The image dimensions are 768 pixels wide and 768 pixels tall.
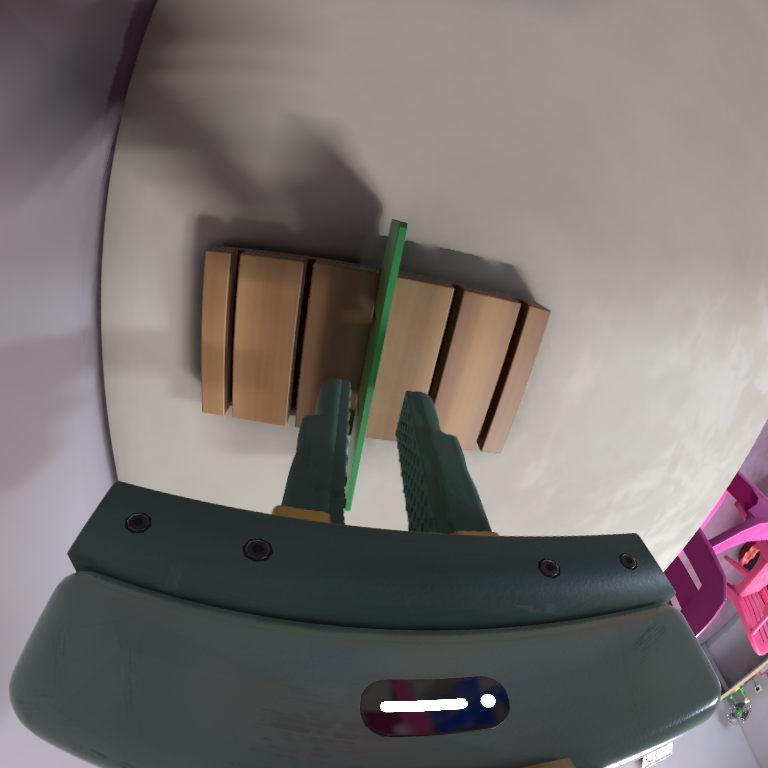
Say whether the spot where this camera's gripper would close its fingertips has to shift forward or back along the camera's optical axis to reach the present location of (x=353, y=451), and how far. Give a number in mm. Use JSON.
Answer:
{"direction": "forward", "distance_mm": 36}

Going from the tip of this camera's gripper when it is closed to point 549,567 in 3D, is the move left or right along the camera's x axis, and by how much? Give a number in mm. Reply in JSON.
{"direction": "right", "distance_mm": 34}

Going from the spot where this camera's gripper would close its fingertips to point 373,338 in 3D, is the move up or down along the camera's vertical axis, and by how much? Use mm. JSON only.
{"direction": "up", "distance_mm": 29}

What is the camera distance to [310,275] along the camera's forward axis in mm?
186

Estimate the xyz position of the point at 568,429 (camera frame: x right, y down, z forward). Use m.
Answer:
(0.126, 0.031, 0.245)

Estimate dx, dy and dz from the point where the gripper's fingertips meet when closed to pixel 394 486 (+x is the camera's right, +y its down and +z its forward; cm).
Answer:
(1.1, 6.0, 10.4)

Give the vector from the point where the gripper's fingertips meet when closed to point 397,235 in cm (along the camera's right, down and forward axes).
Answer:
(0.9, -6.4, -1.5)

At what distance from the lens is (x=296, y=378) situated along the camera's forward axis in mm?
210

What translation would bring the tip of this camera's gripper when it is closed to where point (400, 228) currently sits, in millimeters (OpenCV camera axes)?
(10, -66, -17)

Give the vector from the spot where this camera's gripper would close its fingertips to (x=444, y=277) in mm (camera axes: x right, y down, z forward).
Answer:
(36, -65, 46)

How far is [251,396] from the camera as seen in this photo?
0.655ft

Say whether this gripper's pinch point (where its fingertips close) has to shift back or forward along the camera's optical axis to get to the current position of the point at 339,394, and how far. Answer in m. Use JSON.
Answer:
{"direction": "back", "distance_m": 0.019}

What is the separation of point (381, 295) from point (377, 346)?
0.024 m

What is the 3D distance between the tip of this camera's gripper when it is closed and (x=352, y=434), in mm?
65

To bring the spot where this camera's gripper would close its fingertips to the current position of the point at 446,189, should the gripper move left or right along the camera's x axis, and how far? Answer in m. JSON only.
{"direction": "right", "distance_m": 0.035}

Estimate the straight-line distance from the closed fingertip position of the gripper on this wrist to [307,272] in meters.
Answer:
0.080

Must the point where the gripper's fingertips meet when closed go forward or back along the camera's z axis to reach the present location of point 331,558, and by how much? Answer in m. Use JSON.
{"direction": "back", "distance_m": 0.096}

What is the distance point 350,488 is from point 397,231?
12.0 centimetres

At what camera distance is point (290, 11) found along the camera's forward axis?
0.425ft

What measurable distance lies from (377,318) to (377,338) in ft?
0.051
